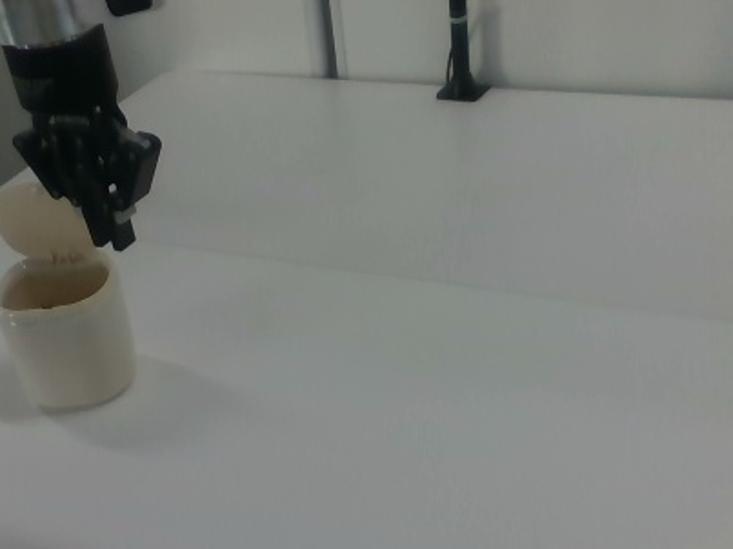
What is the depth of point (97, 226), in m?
0.892
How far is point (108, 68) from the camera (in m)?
0.810
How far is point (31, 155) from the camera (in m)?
0.875
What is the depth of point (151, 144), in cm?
82.2
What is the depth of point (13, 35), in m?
0.766
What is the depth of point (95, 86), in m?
0.802
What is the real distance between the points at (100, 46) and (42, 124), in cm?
8.7
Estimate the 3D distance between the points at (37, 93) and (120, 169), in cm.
9.4
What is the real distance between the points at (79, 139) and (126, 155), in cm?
3.9
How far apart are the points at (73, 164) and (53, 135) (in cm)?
3.0
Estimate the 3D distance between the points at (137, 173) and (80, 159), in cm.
4.9
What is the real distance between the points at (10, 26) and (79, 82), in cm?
6.1
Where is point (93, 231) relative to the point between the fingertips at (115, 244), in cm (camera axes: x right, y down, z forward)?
-1.6, -0.9, -1.1
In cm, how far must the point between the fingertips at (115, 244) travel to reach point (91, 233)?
2.1
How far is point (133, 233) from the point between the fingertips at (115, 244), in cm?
2.4
